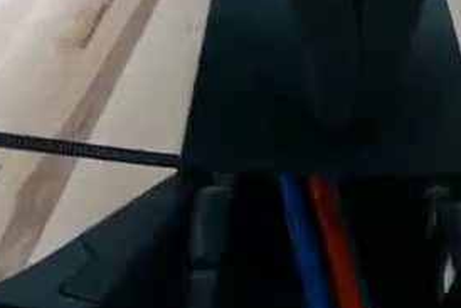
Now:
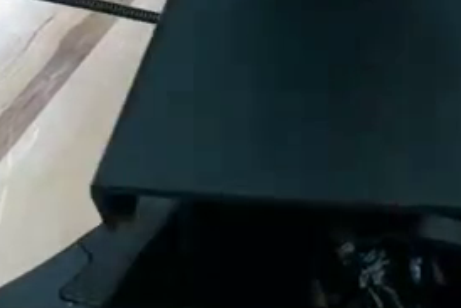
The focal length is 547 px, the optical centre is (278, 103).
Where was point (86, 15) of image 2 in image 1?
[40, 160]
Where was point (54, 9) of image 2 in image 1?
[1, 155]
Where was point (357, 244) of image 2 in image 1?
moved
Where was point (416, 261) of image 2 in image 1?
moved
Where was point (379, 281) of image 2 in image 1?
moved
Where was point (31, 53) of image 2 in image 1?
out of view
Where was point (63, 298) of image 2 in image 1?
on the gripper
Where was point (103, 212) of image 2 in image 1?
on the gripper
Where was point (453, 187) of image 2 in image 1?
on the gripper
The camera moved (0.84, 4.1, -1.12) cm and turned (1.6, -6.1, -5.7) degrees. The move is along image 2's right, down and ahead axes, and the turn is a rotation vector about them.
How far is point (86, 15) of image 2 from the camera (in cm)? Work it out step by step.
Same point in image 1: (40, 160)
Lens distortion: small
Without the rotation = (40, 160) rotated by (-1.6, 6.1, 5.7) degrees = (101, 153)
Parallax in y = 153 − 15 = 138 px
Pixels from centre = 153 − 103 = 50 px
Depth = (focal length × move down − pixels from centre × move ahead) / parallax = (547 × 4.1 − 50 × (-1.12)) / 138 = (2242.7 − (-56)) / 138 = 2298.7 / 138 = 16.7 cm
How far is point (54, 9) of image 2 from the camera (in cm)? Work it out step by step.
Same point in image 1: (1, 155)
Lens distortion: small
Without the rotation = (1, 155) rotated by (-1.6, 6.1, 5.7) degrees = (66, 144)
Parallax in y = 144 − 9 = 135 px
Pixels from centre = 144 − 103 = 41 px
Depth = (focal length × move down − pixels from centre × move ahead) / parallax = (547 × 4.1 − 41 × (-1.12)) / 135 = (2242.7 − (-45.92)) / 135 = 2288.62 / 135 = 17.0 cm
